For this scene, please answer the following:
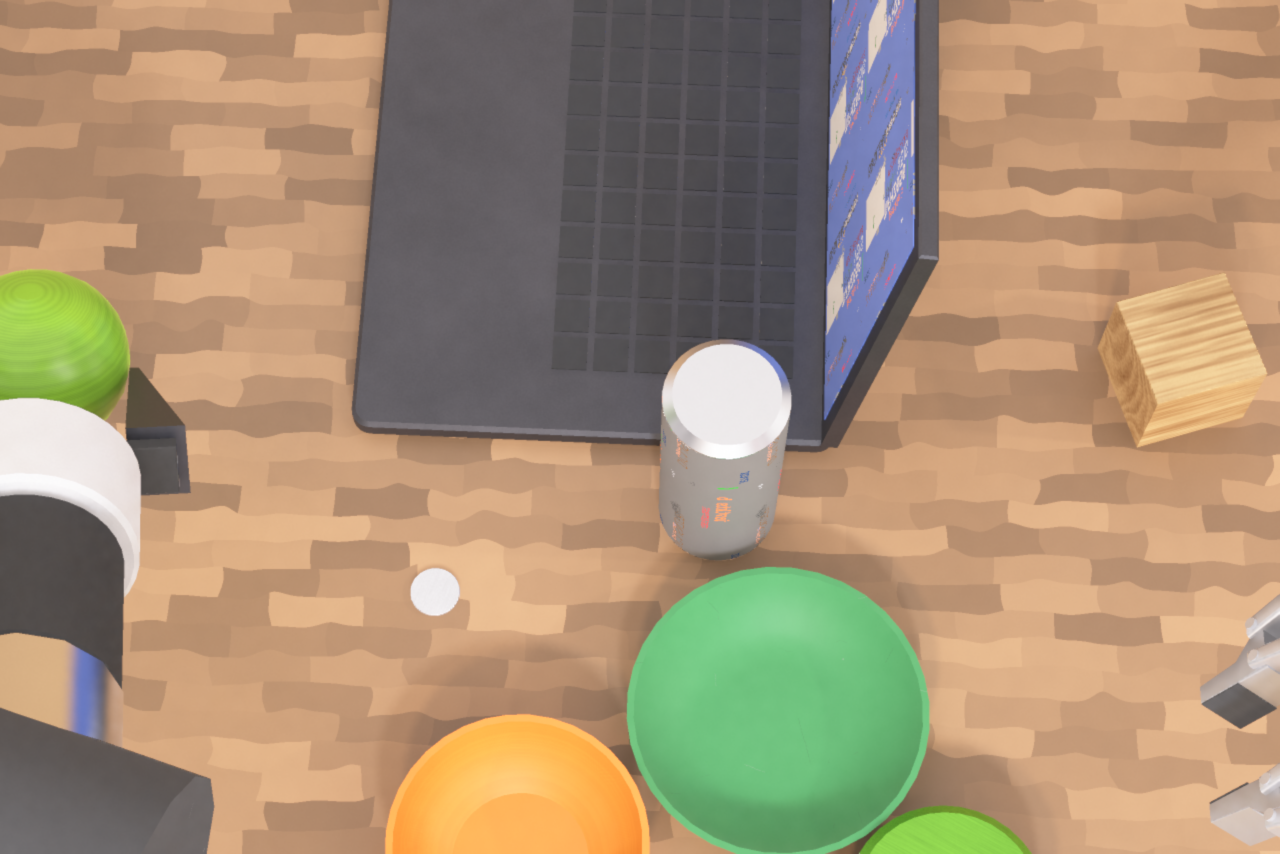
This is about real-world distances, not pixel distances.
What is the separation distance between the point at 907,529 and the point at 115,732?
0.427 metres

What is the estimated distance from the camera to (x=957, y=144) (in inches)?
50.09

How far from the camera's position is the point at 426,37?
1.280 meters

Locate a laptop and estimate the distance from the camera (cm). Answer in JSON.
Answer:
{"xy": [641, 208], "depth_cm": 124.5}

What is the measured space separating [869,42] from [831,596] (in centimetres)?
24.5

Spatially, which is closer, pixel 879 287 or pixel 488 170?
pixel 879 287

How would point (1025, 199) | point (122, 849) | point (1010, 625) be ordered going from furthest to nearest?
1. point (1025, 199)
2. point (1010, 625)
3. point (122, 849)

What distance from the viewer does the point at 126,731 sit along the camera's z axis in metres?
1.160

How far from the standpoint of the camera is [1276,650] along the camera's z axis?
952 millimetres

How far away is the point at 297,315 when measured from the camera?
123.6 centimetres

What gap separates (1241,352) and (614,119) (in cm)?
31.5

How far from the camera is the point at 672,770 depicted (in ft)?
3.743

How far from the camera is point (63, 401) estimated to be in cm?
103.1

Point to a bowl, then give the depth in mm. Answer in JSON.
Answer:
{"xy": [778, 712], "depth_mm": 1161}

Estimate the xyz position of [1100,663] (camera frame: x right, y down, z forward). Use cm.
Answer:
(20.5, 10.5, 117.4)

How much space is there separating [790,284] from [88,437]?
1.238 feet

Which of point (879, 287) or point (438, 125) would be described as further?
point (438, 125)

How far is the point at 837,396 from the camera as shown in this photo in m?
1.169

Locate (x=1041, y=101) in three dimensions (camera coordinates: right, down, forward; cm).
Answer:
(19.5, -15.8, 128.1)
